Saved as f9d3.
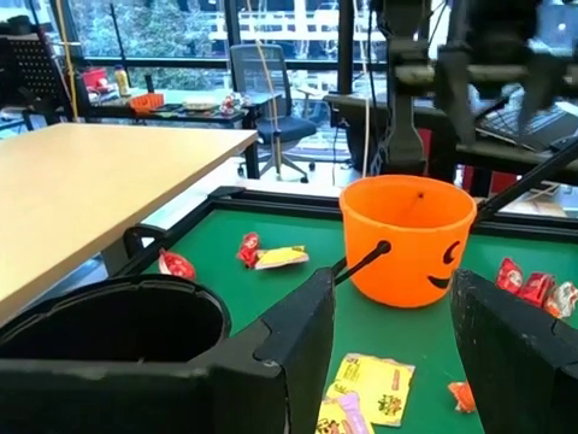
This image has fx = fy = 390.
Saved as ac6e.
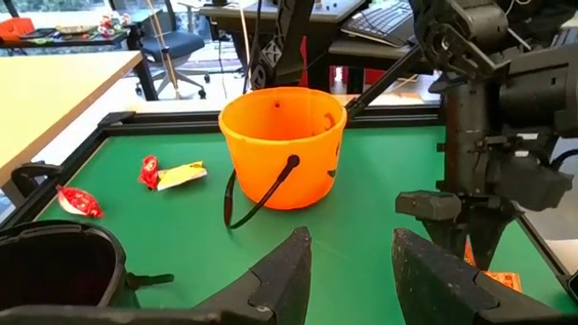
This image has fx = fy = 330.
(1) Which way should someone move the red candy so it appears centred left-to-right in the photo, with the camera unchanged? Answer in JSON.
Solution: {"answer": "right"}
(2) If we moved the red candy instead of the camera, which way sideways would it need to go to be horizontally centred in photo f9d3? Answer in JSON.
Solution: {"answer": "left"}
